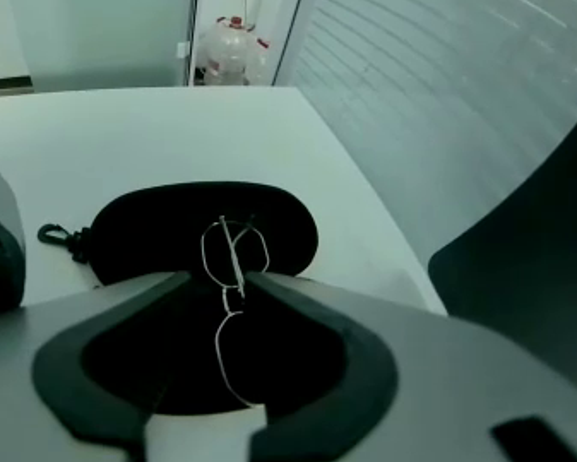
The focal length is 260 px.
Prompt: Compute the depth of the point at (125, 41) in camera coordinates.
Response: Close to 805 millimetres.

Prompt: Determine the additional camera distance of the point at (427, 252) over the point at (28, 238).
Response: 119 millimetres more distance.

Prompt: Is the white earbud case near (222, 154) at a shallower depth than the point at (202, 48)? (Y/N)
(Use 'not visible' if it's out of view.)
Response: not visible

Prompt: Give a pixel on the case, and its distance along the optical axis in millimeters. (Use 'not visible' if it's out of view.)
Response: (137, 225), 161 millimetres

